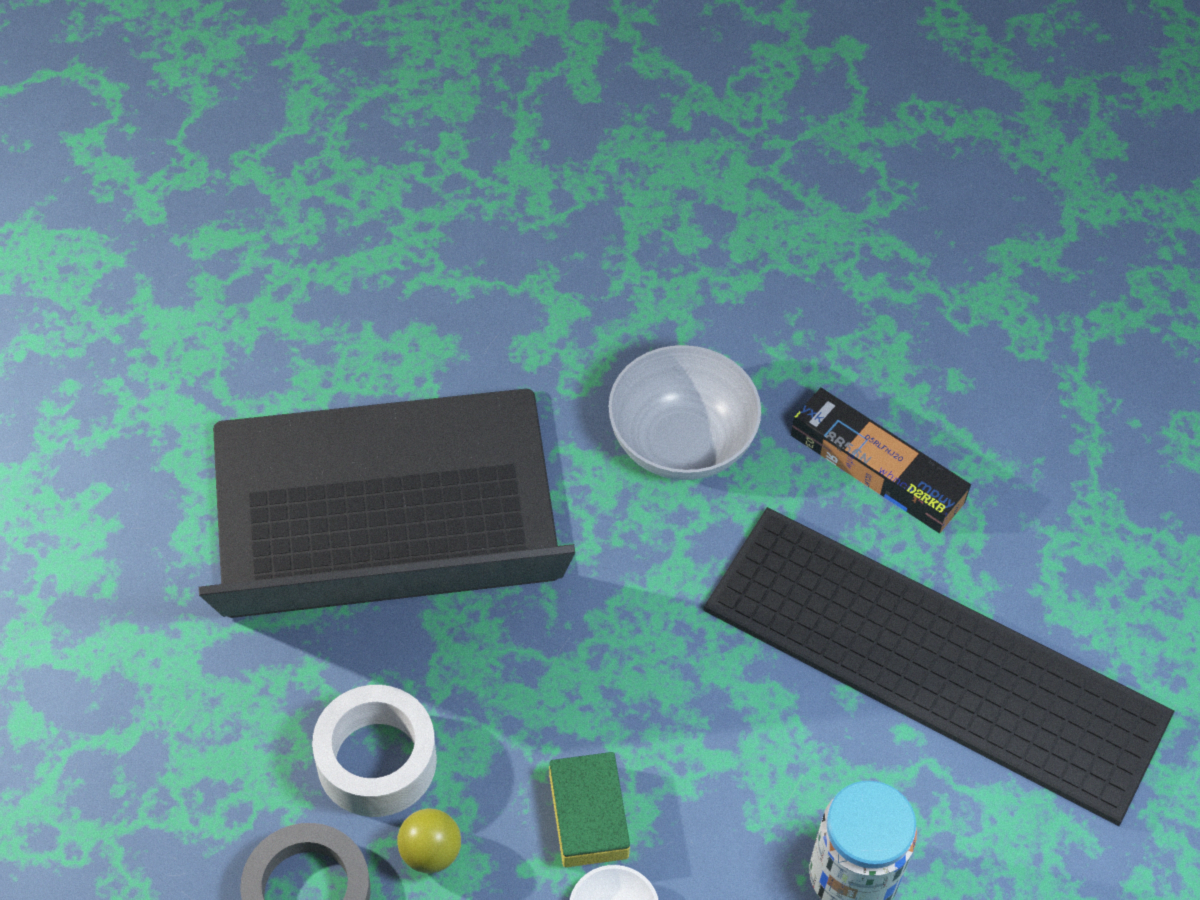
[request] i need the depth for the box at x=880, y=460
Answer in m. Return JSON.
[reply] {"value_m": 2.08}
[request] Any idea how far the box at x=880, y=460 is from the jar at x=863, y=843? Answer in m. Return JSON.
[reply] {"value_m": 0.45}
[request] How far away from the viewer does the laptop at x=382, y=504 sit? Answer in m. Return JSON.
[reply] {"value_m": 2.07}
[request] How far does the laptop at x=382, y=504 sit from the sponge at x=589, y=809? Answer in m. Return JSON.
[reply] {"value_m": 0.39}
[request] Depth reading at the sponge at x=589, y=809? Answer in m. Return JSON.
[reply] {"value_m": 1.88}
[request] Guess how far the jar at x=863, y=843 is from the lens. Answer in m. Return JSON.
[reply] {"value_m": 1.77}
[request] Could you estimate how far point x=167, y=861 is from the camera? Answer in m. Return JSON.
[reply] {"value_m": 1.88}
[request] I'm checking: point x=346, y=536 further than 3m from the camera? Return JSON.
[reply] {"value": false}
